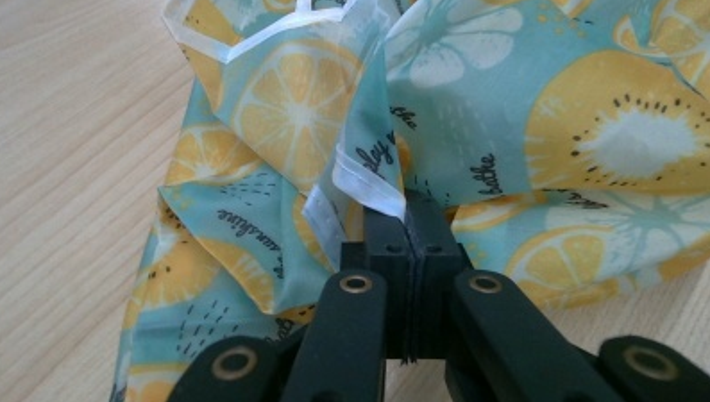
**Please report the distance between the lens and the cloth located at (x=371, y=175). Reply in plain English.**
Depth: 95 mm.

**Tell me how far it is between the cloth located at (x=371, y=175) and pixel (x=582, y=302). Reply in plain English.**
Straight line: 61 mm.

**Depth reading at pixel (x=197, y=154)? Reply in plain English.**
Somewhere near 146 mm.

